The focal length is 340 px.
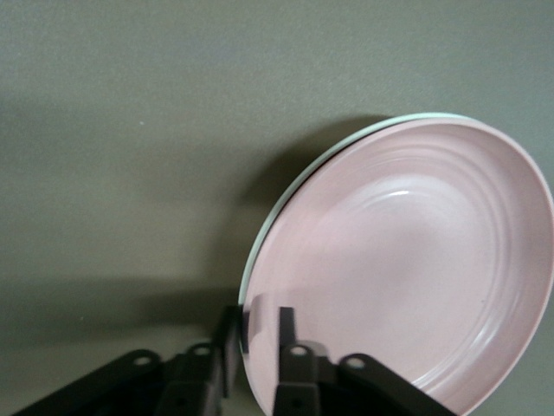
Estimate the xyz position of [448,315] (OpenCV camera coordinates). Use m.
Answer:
(0.106, 0.065, 0.210)

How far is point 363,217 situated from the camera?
0.178 m

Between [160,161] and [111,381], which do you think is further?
[160,161]

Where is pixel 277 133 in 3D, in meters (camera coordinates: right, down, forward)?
(-0.001, -0.038, 0.164)

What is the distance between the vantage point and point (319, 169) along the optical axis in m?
0.160

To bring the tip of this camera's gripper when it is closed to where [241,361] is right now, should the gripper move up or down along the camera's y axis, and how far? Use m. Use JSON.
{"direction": "down", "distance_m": 0.020}

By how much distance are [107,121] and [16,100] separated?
3.3cm

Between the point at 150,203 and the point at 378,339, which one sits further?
the point at 378,339

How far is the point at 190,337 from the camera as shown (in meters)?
0.178

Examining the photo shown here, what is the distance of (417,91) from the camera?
18.0cm

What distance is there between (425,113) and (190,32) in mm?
126

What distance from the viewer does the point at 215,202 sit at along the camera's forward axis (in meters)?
0.164

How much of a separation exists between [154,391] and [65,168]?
9.8cm

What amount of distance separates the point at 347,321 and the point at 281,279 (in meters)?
0.050

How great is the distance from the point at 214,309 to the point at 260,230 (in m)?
0.050

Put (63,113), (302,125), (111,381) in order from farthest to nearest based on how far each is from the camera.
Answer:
1. (302,125)
2. (63,113)
3. (111,381)

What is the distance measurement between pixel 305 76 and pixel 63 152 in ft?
0.370

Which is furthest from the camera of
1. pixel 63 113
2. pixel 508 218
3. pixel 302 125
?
pixel 508 218

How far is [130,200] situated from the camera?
0.152 m

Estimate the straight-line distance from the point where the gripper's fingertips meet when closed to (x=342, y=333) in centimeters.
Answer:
5.4

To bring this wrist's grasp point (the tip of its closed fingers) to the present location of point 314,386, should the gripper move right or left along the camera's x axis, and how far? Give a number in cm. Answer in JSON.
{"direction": "right", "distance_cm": 2.0}

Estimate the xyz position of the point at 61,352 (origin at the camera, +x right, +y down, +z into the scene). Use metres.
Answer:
(-0.106, 0.068, 0.161)

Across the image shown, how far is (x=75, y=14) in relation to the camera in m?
0.129

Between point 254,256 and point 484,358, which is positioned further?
point 484,358

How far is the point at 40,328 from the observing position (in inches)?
6.10

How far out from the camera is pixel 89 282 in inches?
6.16

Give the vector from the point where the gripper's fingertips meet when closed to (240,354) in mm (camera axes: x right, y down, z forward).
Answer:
(-11, 13, 12)
